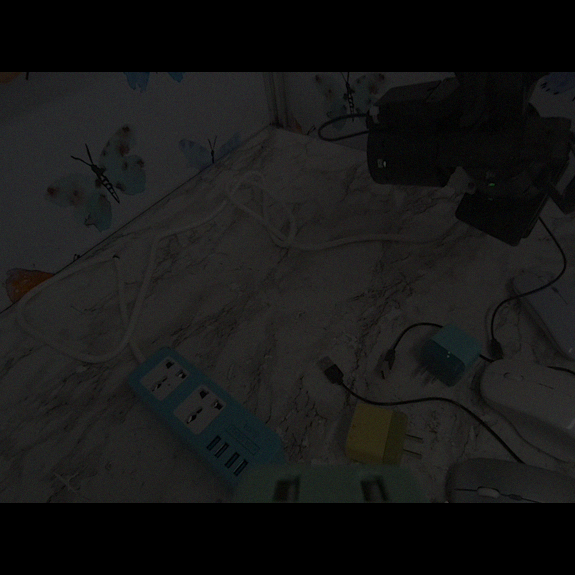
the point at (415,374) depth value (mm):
390
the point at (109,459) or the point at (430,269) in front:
point at (109,459)
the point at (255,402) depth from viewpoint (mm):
388
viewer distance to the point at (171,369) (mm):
386
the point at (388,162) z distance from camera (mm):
306
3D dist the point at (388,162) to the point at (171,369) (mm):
257
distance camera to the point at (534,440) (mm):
330
